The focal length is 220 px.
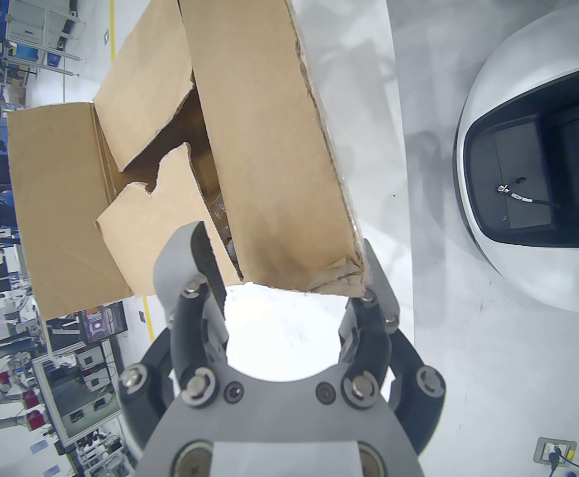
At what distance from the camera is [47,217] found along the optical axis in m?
0.28

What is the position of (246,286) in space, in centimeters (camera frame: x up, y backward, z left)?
(-8.7, -40.6, 6.5)

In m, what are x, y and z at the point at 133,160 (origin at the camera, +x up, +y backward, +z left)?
(0.115, -0.300, 0.213)

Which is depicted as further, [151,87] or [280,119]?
[151,87]

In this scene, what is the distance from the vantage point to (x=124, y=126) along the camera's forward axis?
27.8cm

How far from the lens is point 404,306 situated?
25.8 centimetres

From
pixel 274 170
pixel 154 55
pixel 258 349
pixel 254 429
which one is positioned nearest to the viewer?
pixel 254 429

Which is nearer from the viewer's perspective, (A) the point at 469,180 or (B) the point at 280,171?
(B) the point at 280,171

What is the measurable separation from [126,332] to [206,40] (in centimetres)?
320.7

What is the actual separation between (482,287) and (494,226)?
0.31 metres

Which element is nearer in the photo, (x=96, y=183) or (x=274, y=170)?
(x=274, y=170)

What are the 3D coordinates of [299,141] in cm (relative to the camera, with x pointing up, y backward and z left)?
(4.0, -8.7, -0.7)

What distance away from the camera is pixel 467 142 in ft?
1.46

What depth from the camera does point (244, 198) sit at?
0.14m

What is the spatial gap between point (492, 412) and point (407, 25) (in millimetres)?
1385

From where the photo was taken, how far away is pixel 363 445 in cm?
4.9

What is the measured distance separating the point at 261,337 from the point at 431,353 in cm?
74.0

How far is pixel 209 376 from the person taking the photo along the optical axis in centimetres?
6.1

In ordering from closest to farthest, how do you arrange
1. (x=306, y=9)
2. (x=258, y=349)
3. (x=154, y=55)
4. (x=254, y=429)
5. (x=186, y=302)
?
(x=254, y=429)
(x=186, y=302)
(x=154, y=55)
(x=306, y=9)
(x=258, y=349)

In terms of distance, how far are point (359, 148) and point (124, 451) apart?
18.026 feet

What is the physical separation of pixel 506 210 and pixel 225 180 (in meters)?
0.62

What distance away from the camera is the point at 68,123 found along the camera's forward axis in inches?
11.59

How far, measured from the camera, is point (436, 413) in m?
0.06
